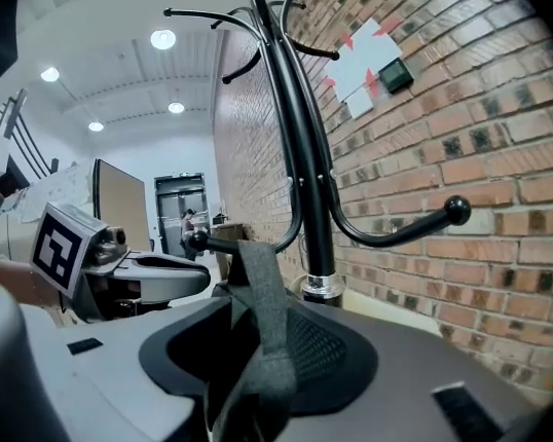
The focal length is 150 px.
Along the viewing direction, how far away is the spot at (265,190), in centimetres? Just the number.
132.3
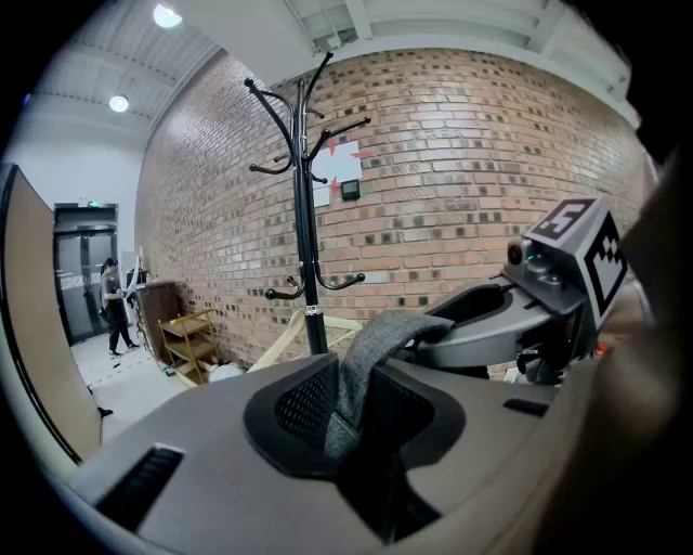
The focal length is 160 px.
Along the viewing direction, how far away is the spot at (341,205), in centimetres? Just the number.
73.8
